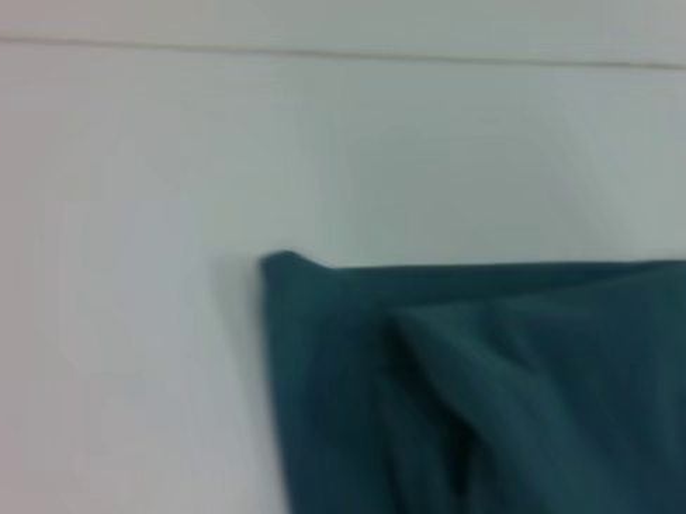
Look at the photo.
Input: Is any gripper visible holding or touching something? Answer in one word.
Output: No
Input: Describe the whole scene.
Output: A dark teal piece of fabric with some folds lies against a plain, pale surface, filling the lower right of the view. A thin line runs across the pale surface near the top. The picture is blurry and nothing else stands out.
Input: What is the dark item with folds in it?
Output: A piece of teal fabric
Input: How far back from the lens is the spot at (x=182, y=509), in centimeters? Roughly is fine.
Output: 23
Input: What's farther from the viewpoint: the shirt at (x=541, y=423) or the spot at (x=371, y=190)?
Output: spot at (x=371, y=190)
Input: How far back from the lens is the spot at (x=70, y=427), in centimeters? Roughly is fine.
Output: 23
